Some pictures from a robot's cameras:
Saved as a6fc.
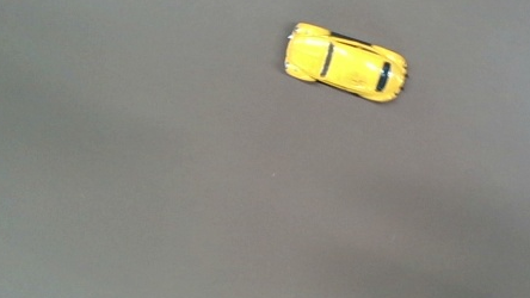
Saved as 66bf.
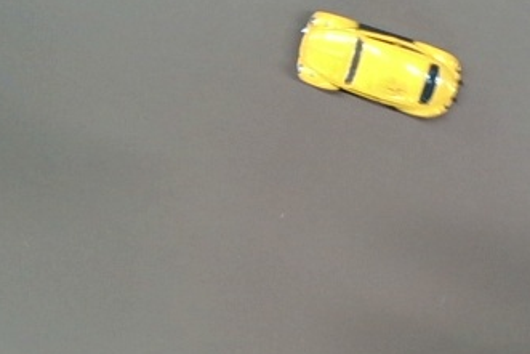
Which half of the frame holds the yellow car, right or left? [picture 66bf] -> Right
